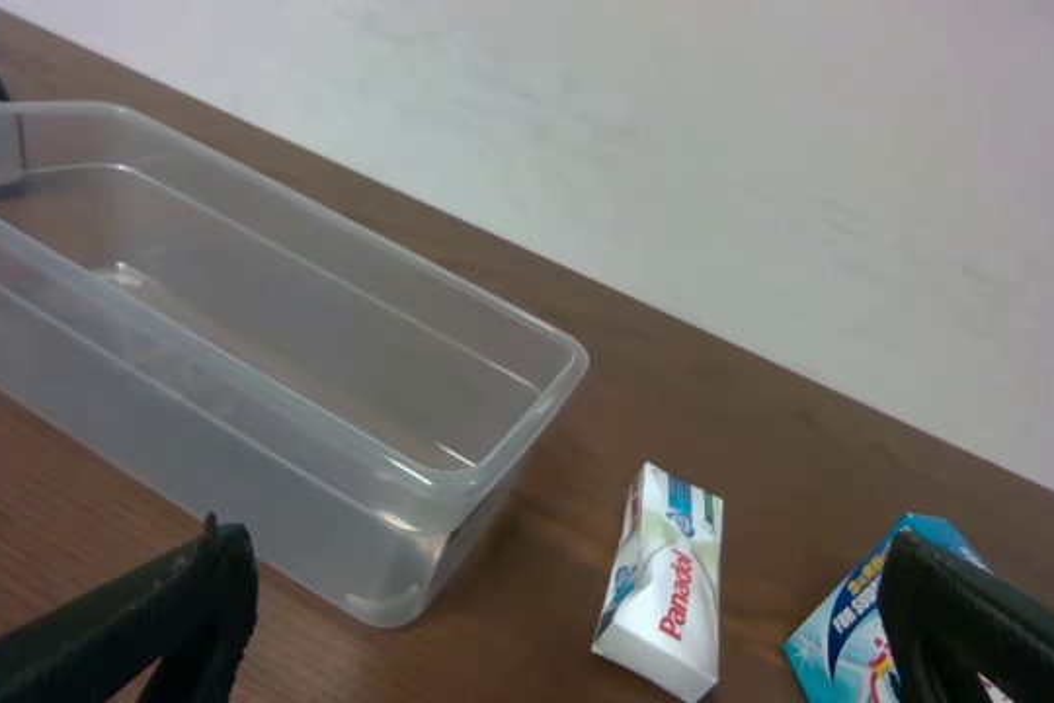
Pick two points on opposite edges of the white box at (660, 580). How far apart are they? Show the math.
Physical span ≈ 5.1 cm
Opposite edges: (613, 569), (720, 594)
Span in the image = √((720 - 613)² + (594 - 569)²) = 110 px
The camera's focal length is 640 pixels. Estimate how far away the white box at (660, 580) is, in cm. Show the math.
Distance from the camera = focal length × physical span / span in the image = 640 × 5.1 / 110 = 29.7 cm
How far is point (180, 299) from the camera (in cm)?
38.8
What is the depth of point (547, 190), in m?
0.618
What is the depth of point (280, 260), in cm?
35.7
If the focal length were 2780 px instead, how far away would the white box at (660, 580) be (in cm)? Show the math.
Distance from the camera = focal length × physical span / span in the image = 2780 × 5.1 / 110 = 128.9 cm
